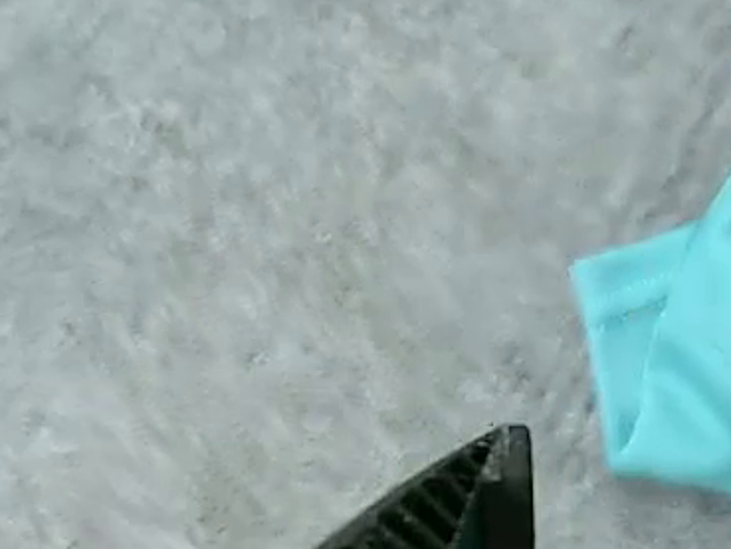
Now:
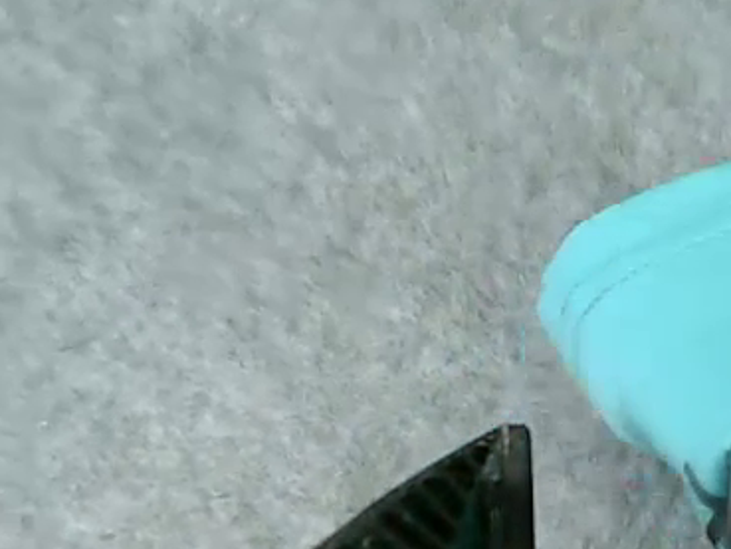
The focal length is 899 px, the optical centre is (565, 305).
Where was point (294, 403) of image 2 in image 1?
[143, 410]
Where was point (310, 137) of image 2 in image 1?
[155, 133]
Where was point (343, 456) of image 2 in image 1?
[191, 466]
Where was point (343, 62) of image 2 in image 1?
[191, 56]
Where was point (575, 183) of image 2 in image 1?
[432, 158]
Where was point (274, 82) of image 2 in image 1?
[119, 81]
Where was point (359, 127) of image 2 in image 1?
[208, 120]
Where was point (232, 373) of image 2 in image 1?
[70, 385]
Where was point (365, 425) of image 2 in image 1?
[215, 429]
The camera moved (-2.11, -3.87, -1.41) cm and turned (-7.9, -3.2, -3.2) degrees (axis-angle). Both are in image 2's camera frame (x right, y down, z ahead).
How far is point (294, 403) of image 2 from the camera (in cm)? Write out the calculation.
Same point in image 1: (143, 410)
Lens distortion: small
Corrected for the turn = (143, 410) rotated by (7.9, 3.2, 3.2) degrees = (203, 263)
Disparity in y = 263 - 403 = -140 px
Pixels from centre = 263 - 305 = -42 px
Depth = (focal length * move down - pixels from centre * move ahead) / disparity = (899 * (-3.87) - (-42) * (-1.41)) / (-140) = (-3479.13 - 59.22) / (-140) = -3538.35 / (-140) = 25.3 cm
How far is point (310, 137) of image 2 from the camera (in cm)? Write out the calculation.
Same point in image 1: (155, 133)
Lens distortion: small
Corrected for the turn = (155, 133) rotated by (7.9, 3.2, 3.2) degrees = (214, -16)
Disparity in y = -16 - 137 = -153 px
Pixels from centre = -16 - 305 = -321 px
Depth = (focal length * move down - pixels from centre * move ahead) / disparity = (899 * (-3.87) - (-321) * (-1.41)) / (-153) = (-3479.13 - 452.61) / (-153) = -3931.74 / (-153) = 25.7 cm
